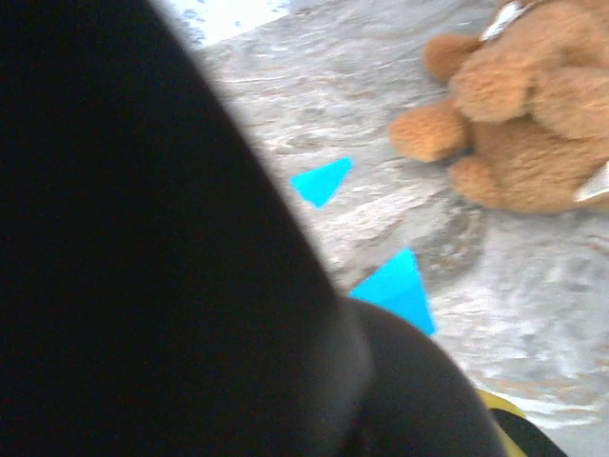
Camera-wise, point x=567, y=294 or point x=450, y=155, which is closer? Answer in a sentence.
That's point x=567, y=294.
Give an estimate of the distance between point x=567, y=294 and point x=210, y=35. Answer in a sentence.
I get 20.0 in.
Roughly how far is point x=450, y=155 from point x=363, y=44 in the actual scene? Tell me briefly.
Just about 7.9 in.
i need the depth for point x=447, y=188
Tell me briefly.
Around 13.4 in.
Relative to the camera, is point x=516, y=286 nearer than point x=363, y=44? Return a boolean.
True
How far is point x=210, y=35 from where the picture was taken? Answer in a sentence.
It's about 19.9 in away.
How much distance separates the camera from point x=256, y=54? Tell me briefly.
19.0 in, roughly.
